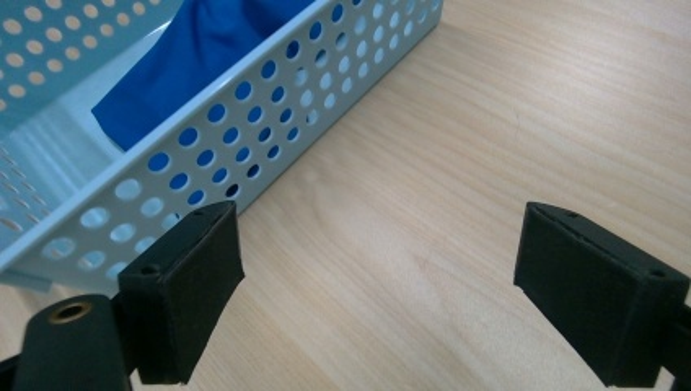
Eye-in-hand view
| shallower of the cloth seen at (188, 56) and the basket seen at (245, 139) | The basket. |
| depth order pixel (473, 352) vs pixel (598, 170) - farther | Pixel (598, 170). |
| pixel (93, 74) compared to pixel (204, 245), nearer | Pixel (204, 245). |
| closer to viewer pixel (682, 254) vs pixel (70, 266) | Pixel (70, 266). |
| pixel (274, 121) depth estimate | 17.6 cm. |
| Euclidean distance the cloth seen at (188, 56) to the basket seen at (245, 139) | 8.4 cm. |
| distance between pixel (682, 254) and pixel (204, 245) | 20.6 cm. |
